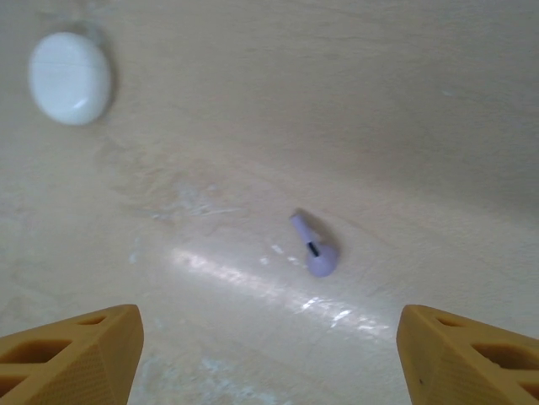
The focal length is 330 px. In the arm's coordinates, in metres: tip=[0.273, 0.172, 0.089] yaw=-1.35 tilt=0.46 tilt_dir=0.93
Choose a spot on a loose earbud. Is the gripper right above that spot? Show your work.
Loose earbud: at (316, 253)
Where the gripper would land: (313, 256)
Offset right in the picture ≈ 0.001 m
Offset up in the picture ≈ 0.002 m
Picture right, in the arm's axes = (cos(yaw), sin(yaw)) = (cos(-1.35), sin(-1.35)) = (0.219, -0.976)
Picture up, in the arm's axes = (-sin(yaw), cos(yaw)) = (0.976, 0.219)
Move = offset right * picture right + offset up * picture up = 0.001 * (0.219, -0.976) + 0.002 * (0.976, 0.219) = (0.002, -0.001) m
New position = tip + move = (0.273, 0.172) + (0.002, -0.001) = (0.275, 0.171) m
Length of the move = sqrt(0.002^2 + (-0.001)^2) = 0.002 m
Lined up (within 0.02 m)? 0.002 < 0.02, so yes
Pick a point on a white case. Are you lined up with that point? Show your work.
White case: at (70, 78)
Where the gripper would land: (313, 256)
Offset right in the picture ≈ -0.133 m
Offset up in the picture ≈ 0.089 m
Picture right, in the arm's axes = (cos(yaw), sin(yaw)) = (cos(-1.35), sin(-1.35)) = (0.219, -0.976)
Picture up, in the arm's axes = (-sin(yaw), cos(yaw)) = (0.976, 0.219)
Move = offset right * picture right + offset up * picture up = -0.133 * (0.219, -0.976) + 0.089 * (0.976, 0.219) = (0.058, 0.149) m
New position = tip + move = (0.273, 0.172) + (0.058, 0.149) = (0.331, 0.321) m
Length of the move = sqrt(0.058^2 + 0.149^2) = 0.160 m
Lined up (within 0.02 m)? 0.160 >= 0.02, so no
